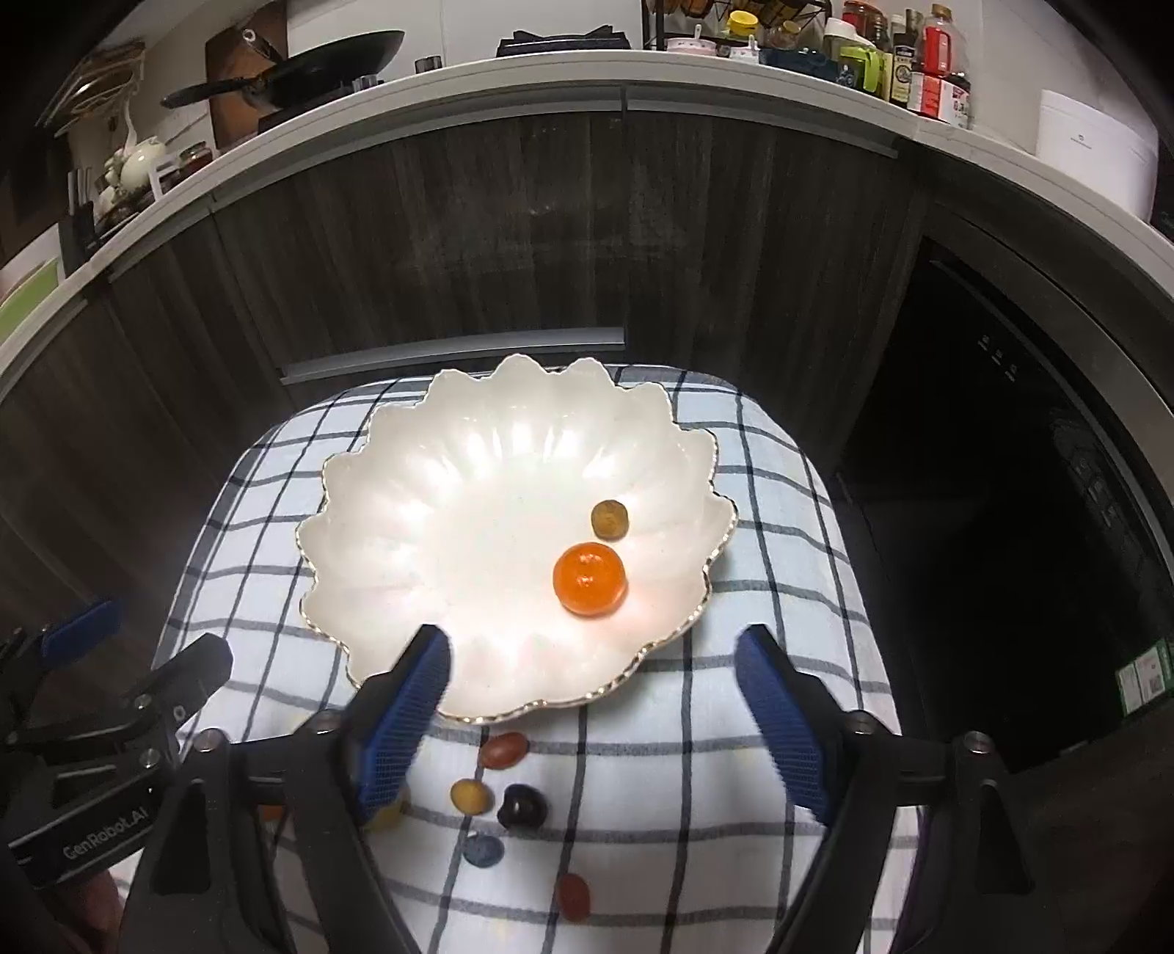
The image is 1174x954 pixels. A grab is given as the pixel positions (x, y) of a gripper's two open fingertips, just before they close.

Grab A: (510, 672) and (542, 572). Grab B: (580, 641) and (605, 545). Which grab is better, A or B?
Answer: B

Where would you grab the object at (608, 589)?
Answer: [[539, 594], [641, 585]]

